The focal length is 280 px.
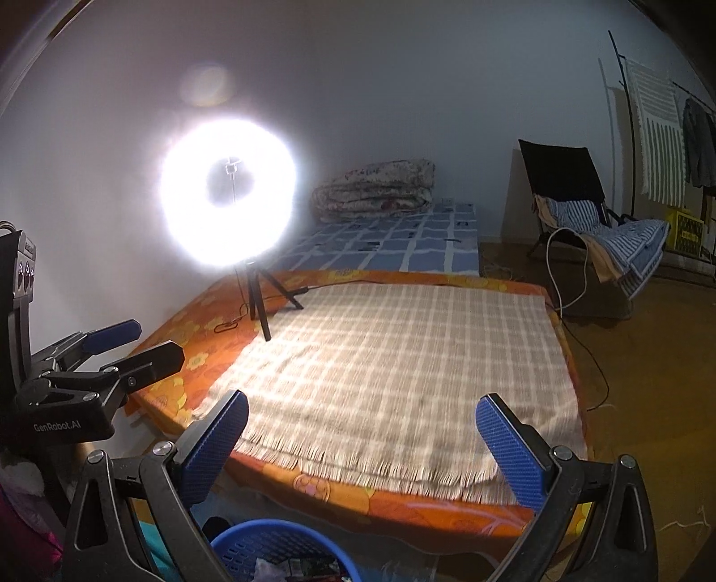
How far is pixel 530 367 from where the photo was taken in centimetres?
41.5

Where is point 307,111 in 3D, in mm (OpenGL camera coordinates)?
(-386, 1471, -1617)

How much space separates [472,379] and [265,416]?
1.152 ft

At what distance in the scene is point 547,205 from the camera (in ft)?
3.305

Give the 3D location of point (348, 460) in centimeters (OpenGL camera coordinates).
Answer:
(-1.5, -20.3, -33.6)

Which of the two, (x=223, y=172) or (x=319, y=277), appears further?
(x=319, y=277)

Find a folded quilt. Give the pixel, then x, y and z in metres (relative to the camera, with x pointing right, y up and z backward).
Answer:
(375, 188), at (0.091, 0.711, -1.483)

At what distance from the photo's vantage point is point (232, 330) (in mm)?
686

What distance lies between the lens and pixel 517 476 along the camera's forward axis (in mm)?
68

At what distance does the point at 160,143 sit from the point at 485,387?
125.1cm

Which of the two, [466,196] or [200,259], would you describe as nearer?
[200,259]

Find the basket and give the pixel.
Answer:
(251, 544)

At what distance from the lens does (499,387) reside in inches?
15.55

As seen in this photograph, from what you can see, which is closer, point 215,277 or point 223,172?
point 223,172

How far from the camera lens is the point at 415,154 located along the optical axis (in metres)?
1.666

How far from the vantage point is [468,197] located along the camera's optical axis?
171.8 cm

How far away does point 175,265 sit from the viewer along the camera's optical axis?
0.878 meters

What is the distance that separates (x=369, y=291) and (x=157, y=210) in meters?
0.836

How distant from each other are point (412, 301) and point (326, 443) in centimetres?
39.6
